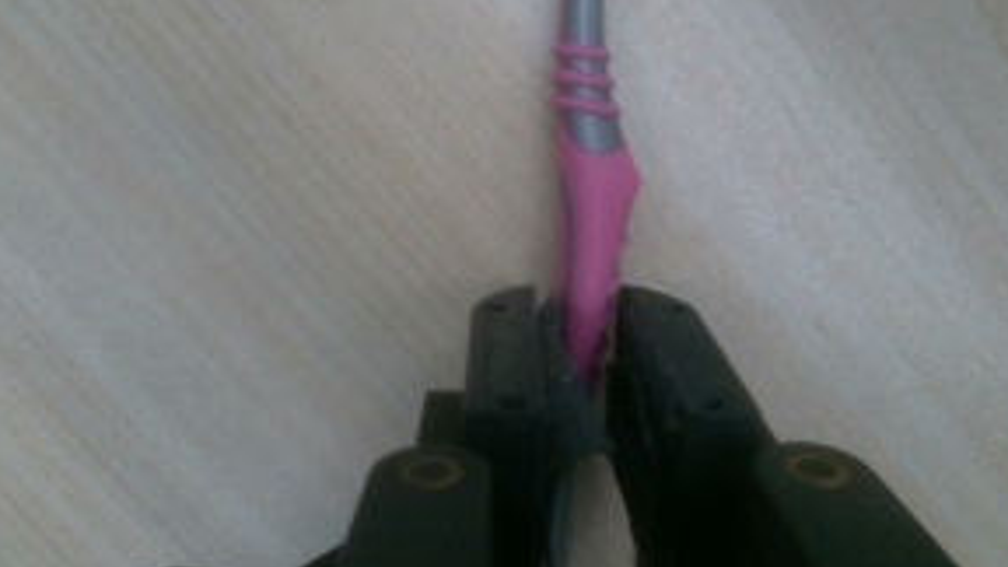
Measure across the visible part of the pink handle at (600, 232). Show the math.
Actual size ≈ 2.7 cm
Edges: (600, 155), (600, 362)
Apparent size = 362 - 155 = 207 px
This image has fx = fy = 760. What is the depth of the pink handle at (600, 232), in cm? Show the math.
Depth = focal length * actual size / apparent size = 760 * 2.7 / 207 = 9.9 cm
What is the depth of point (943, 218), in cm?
11.5
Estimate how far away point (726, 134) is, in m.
0.114
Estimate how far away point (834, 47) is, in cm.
11.3
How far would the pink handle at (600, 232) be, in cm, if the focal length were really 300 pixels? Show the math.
Depth = focal length * actual size / apparent size = 300 * 2.7 / 207 = 3.9 cm
